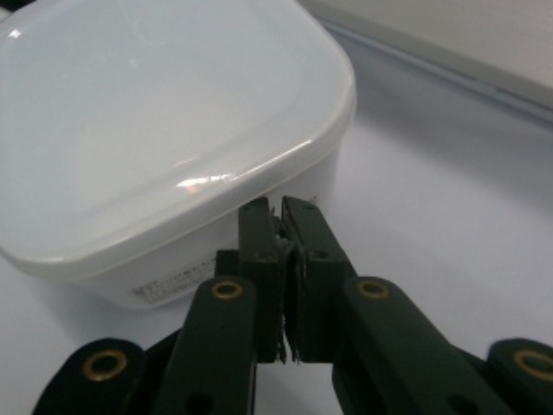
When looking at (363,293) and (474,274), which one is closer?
(363,293)

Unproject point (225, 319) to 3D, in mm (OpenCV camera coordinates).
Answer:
(-9, 19, 62)

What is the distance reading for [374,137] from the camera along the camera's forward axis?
0.580 ft

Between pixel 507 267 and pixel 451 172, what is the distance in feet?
0.142

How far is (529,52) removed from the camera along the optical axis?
171mm

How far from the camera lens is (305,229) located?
0.288 feet

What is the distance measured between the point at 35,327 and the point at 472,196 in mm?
189

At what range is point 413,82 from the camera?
0.189m

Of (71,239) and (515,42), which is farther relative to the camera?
(515,42)

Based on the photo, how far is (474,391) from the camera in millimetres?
50

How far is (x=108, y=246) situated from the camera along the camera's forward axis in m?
0.085

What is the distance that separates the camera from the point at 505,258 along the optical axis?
147 millimetres

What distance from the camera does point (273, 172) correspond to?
9.6 cm

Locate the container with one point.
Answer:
[156,130]

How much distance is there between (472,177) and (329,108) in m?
0.094

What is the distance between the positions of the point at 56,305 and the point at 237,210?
0.106m

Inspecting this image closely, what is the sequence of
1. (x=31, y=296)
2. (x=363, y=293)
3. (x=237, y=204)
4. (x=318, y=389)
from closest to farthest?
1. (x=363, y=293)
2. (x=237, y=204)
3. (x=318, y=389)
4. (x=31, y=296)

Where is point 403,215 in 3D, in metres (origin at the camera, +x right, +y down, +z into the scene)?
(0.051, 0.003, 0.158)
